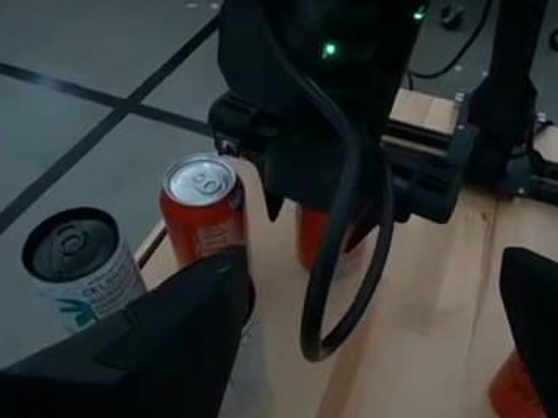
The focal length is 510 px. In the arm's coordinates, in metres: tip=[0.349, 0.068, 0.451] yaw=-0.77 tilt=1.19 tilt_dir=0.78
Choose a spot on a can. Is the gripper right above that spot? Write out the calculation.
Can: pixel (80, 263)
Going straight down, the gripper lands: below the image
Gap right in the image ~ -0.148 m
Gap up in the image ~ 0.115 m
Image right, in the arm's axes = (cos(yaw), sin(yaw)) = (cos(-0.77), sin(-0.77)) = (0.718, -0.696)
Image up, in the arm's axes = (-sin(yaw), cos(yaw)) = (0.696, 0.718)
Move = gap right * image right + gap up * image up = -0.148 * (0.718, -0.696) + 0.115 * (0.696, 0.718) = (-0.026, 0.186) m
Target = tip + move = (0.349, 0.068) + (-0.026, 0.186) = (0.323, 0.254) m
Distance to move = sqrt((-0.026)**2 + 0.186**2) = 0.188 m
Lined up (within 0.02 m)? 0.188 >= 0.02, so no
